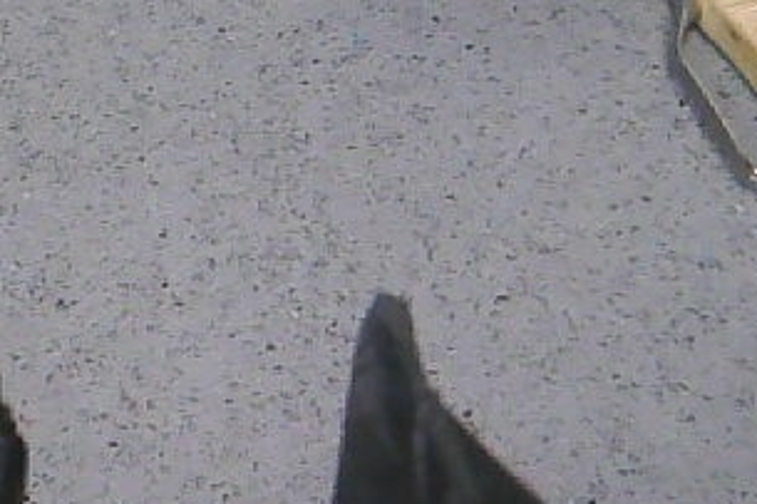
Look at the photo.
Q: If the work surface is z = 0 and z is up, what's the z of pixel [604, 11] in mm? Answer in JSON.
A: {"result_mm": 0}
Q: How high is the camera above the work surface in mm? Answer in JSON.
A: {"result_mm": 321}
